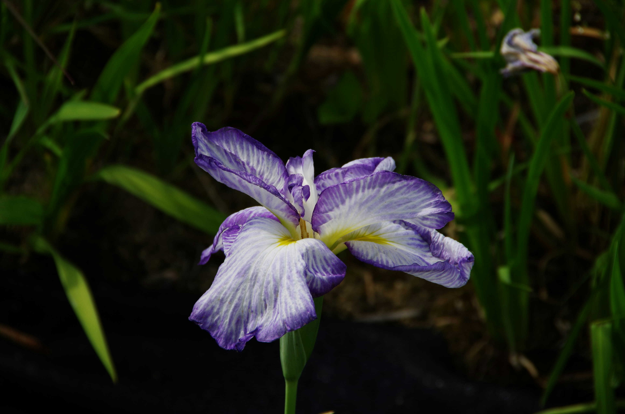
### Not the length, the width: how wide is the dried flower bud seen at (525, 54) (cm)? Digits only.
3.5

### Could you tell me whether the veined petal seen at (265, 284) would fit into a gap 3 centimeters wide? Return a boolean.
False

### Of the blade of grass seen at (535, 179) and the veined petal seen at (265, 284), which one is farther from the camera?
blade of grass

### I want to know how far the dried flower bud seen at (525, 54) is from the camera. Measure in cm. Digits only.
41.9

